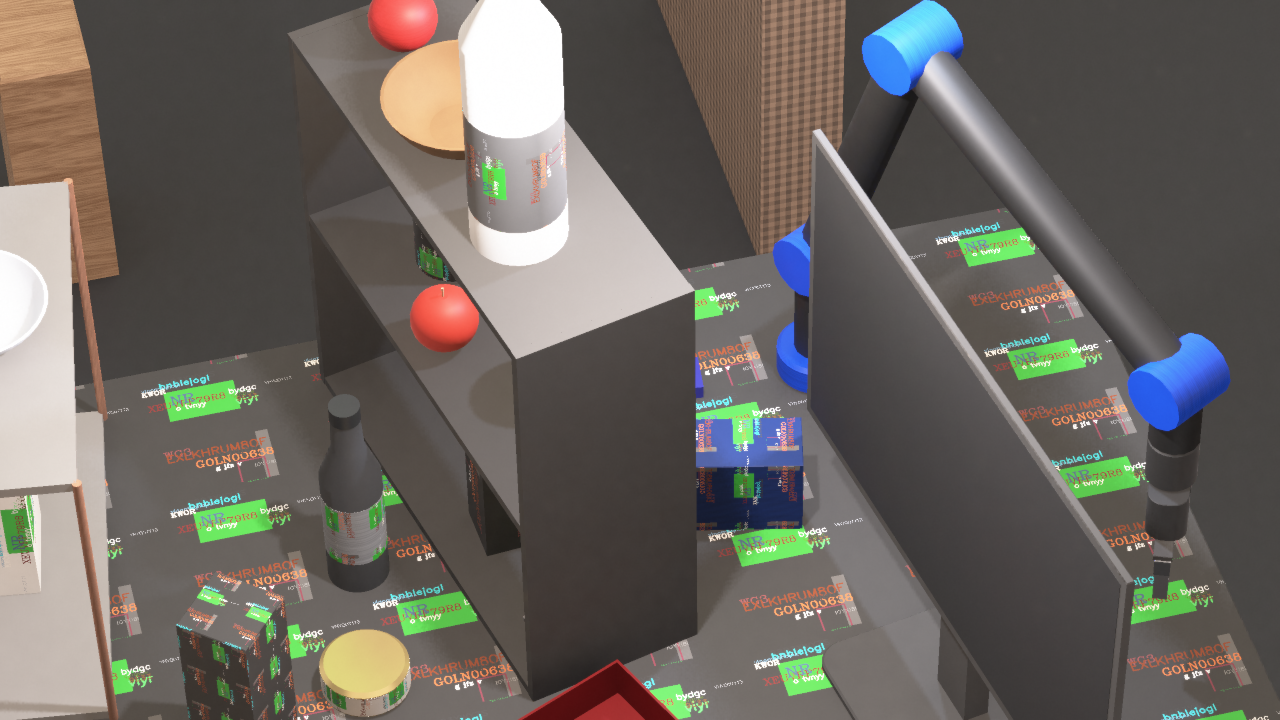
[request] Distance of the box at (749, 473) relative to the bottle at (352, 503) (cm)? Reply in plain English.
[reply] A straight line from the bottle at (352, 503) to the box at (749, 473) would be 39 centimetres long.
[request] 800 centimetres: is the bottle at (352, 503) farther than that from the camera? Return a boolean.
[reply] false
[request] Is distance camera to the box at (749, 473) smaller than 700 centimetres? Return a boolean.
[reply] true
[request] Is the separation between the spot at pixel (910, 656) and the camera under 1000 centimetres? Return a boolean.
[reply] true
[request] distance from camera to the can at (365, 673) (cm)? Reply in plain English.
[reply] The can at (365, 673) appears at a camera distance of 412 centimetres.
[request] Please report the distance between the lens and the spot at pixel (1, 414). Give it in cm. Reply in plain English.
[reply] The camera's distance to the spot at pixel (1, 414) comes out to 395 centimetres.
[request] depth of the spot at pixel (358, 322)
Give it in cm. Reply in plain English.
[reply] The spot at pixel (358, 322) has a depth from the camera of 439 centimetres.
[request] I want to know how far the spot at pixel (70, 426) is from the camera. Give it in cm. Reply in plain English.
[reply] The depth of the spot at pixel (70, 426) is 394 centimetres.
